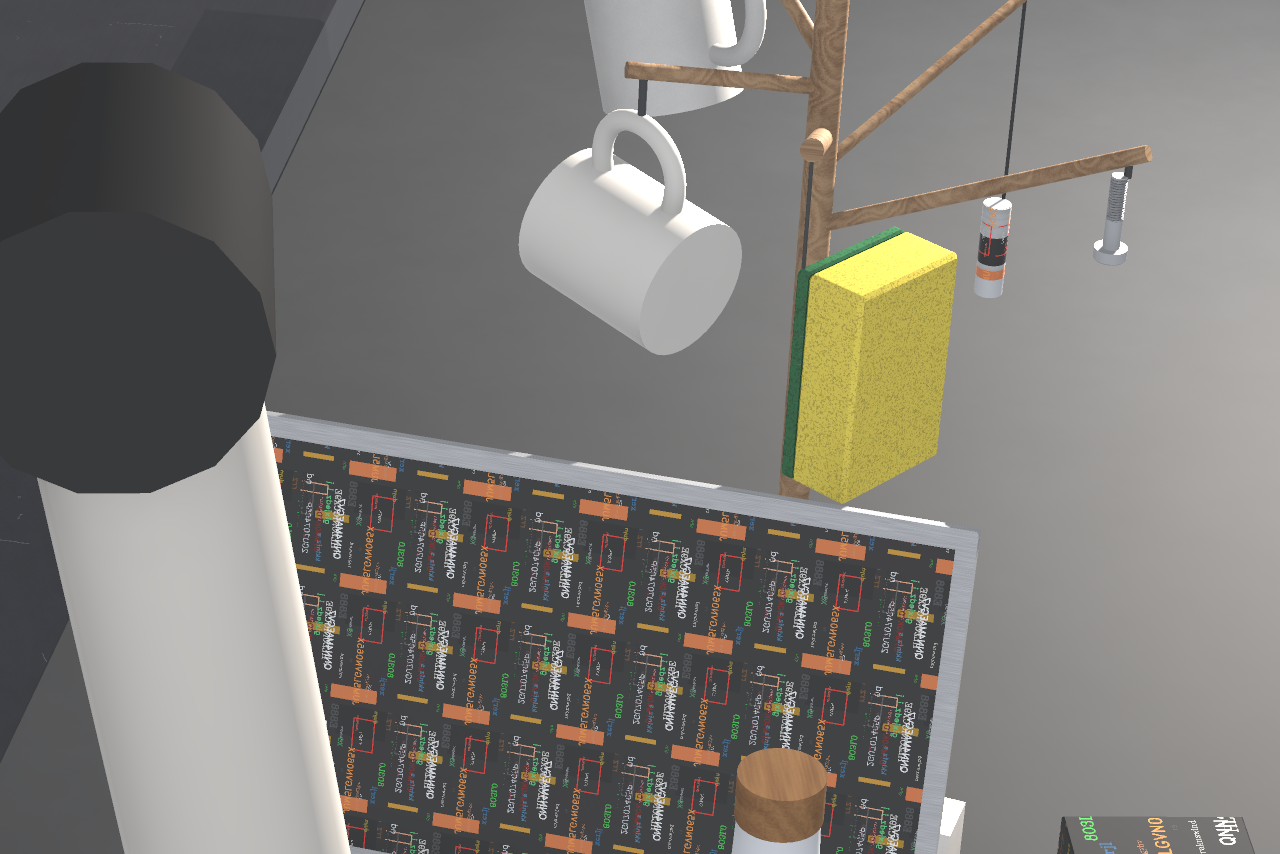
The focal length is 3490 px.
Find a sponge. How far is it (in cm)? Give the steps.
Location: (868, 363)
Edges: (852, 498), (881, 232)
Span in the image = sqrt((881 - 852)**2 + (498 - 232)**2) = 268 px
Physical span ~ 11.7 cm
Distance from the camera = focal length * physical span / span in the image = 3490 * 11.7 / 268 = 152.4 cm
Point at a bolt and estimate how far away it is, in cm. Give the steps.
Location: (1113, 224)
Edges: (1110, 180), (1110, 265)
Span in the image = 265 - 180 = 85 px
Physical span ~ 3.8 cm
Distance from the camera = focal length * physical span / span in the image = 3490 * 3.8 / 85 = 156.0 cm
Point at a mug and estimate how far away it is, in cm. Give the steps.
Location: (631, 241)
Edges: (553, 169), (732, 289)
Span in the image = sqrt((732 - 553)**2 + (289 - 169)**2) = 216 px
Physical span ~ 10.0 cm
Distance from the camera = focal length * physical span / span in the image = 3490 * 10.0 / 216 = 161.6 cm
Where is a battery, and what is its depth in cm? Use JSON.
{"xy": [992, 247], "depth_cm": 174.0}
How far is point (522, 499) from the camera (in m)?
1.513
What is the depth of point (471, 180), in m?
2.217
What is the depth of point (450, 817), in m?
1.559
